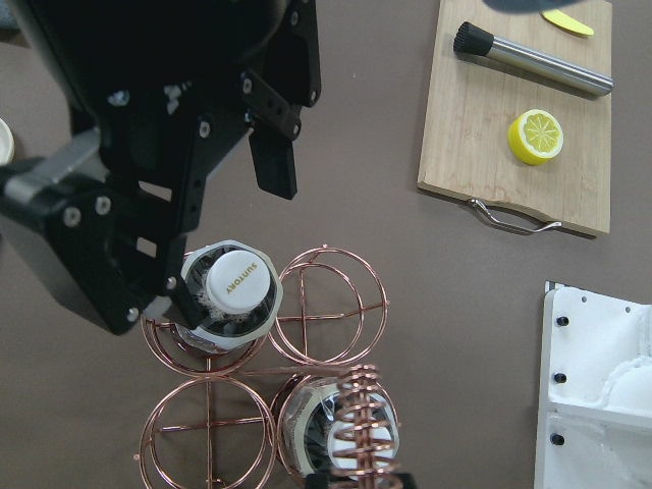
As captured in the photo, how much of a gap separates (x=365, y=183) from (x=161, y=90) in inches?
14.55

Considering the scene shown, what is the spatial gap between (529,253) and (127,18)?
1.641 ft

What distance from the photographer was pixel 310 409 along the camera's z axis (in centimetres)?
31.9

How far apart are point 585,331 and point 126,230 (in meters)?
0.50

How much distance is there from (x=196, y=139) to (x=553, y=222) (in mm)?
490

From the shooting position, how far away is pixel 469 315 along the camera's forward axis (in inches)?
19.52

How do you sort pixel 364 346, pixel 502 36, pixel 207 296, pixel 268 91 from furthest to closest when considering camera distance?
pixel 502 36 → pixel 364 346 → pixel 207 296 → pixel 268 91

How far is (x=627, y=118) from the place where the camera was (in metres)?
0.61

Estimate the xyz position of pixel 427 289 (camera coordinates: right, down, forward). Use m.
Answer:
(0.104, 0.044, 0.490)

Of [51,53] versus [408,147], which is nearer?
[51,53]

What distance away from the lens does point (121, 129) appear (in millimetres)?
141

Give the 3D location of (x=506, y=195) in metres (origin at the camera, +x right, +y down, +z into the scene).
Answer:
(0.199, -0.058, 0.524)

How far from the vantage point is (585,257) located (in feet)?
1.81

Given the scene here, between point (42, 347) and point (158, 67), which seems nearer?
point (158, 67)

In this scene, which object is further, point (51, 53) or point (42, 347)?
point (42, 347)

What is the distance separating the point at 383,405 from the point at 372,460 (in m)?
0.03

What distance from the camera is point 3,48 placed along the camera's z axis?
0.43 metres

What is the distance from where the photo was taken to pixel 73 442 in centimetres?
38.2

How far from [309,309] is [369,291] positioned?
0.210ft

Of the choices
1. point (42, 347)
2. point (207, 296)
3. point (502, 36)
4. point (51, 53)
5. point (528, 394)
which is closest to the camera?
point (51, 53)

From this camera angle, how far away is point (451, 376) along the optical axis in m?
0.48

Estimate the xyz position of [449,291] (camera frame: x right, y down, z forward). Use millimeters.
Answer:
(129, 47, 496)

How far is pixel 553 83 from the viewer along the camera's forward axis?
1.892 feet
